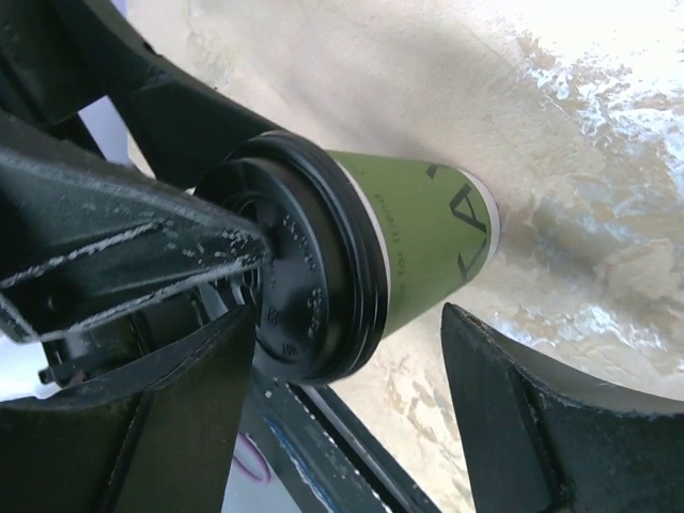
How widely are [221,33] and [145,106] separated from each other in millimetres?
201

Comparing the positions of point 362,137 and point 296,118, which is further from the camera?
point 296,118

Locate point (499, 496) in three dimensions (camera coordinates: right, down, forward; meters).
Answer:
(0.033, 0.051, 0.091)

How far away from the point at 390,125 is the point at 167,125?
11.8cm

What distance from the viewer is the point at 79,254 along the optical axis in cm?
12.9

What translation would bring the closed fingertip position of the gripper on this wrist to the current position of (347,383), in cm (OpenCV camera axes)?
(-0.1, 7.3, 16.9)

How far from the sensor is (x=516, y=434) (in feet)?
0.265

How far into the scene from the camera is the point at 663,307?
0.531 ft

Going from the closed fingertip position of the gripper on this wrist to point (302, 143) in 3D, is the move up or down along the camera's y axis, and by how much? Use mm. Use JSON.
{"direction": "up", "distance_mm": 56}

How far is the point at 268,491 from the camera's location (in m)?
0.442

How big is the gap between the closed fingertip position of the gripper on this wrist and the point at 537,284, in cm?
10.1

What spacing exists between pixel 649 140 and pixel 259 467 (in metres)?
0.443

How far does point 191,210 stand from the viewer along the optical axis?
0.124 m

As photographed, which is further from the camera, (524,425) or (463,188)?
(463,188)

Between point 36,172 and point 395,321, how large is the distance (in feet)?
0.371

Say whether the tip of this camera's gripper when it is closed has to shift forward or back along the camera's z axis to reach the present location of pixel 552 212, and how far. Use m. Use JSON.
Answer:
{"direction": "forward", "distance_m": 0.036}

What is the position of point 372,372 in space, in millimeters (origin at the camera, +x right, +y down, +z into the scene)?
(15, 77, 295)

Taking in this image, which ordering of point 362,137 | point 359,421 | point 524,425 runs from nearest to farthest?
point 524,425 → point 362,137 → point 359,421

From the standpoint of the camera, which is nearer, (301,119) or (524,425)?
(524,425)

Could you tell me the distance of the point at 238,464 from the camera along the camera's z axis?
0.480m

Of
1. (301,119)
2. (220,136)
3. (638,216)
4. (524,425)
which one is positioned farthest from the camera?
(301,119)

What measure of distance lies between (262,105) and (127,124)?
0.147 metres

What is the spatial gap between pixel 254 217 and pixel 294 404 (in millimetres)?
276

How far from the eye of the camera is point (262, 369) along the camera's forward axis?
155 millimetres

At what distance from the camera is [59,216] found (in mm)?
122

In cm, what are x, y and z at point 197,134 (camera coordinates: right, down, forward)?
(-7.1, -6.0, 19.4)

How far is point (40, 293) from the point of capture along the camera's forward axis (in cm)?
13.2
